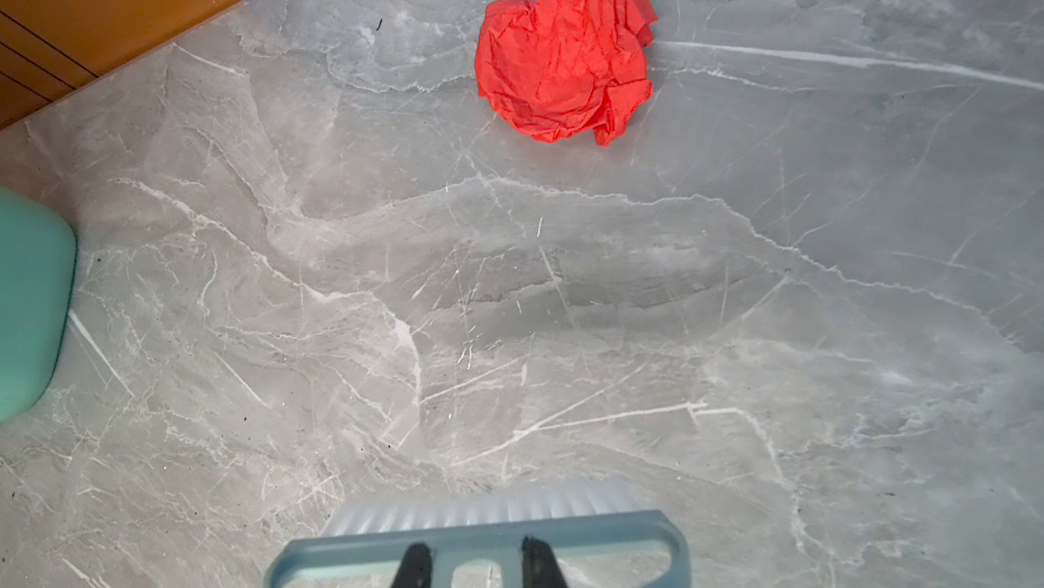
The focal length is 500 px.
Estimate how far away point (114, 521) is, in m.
0.352
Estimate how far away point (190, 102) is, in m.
0.450
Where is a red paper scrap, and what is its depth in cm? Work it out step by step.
Position in the image: (568, 58)
Edge pixels: (477, 47), (645, 57)
Span in the image = sqrt((645 - 477)**2 + (57 - 47)**2) = 168 px
Physical span ~ 10.2 cm
Distance = focal length * physical span / span in the image = 500 * 10.2 / 168 = 30.4 cm
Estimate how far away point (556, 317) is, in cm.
28.3
